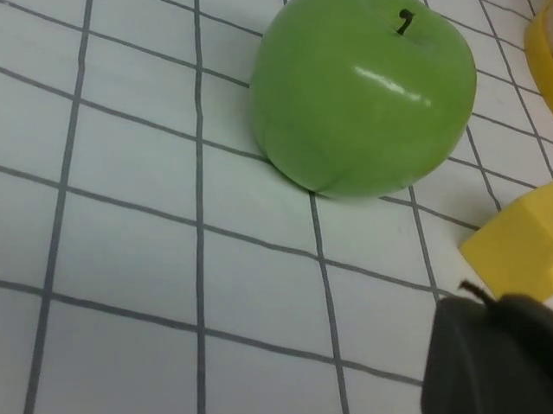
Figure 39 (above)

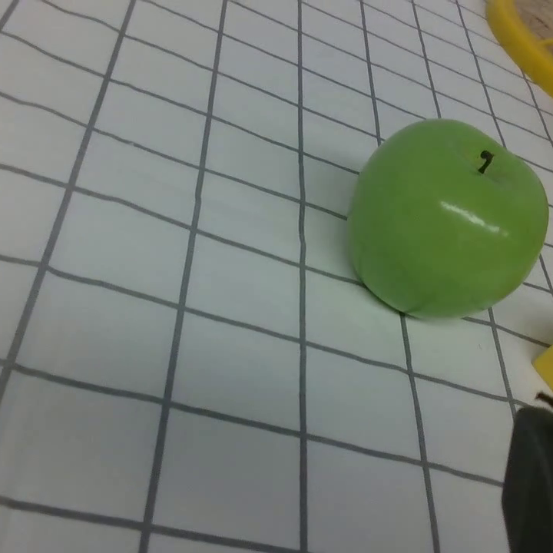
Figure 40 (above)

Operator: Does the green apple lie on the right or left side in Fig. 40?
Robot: Right
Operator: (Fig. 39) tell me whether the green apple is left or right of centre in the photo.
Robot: Right
